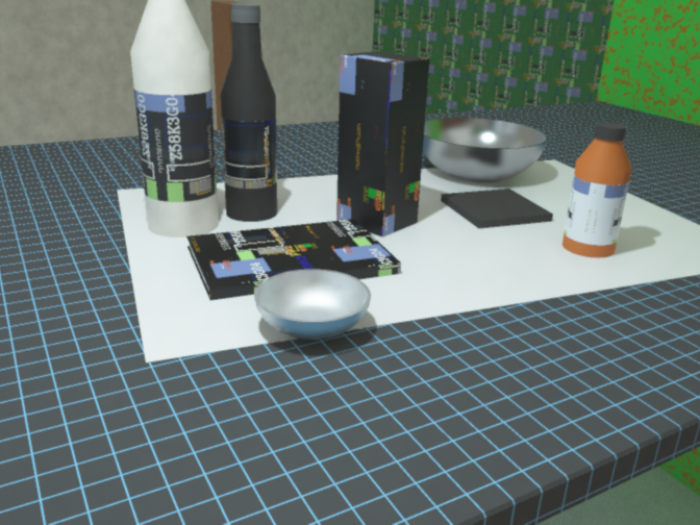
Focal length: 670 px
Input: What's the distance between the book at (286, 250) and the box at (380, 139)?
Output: 0.155 meters.
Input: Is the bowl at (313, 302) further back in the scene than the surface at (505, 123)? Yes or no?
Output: No.
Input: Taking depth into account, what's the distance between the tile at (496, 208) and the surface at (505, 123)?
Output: 0.266 meters.
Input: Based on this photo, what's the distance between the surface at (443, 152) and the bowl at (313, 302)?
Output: 0.400 meters.
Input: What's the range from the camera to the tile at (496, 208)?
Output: 0.817 meters.
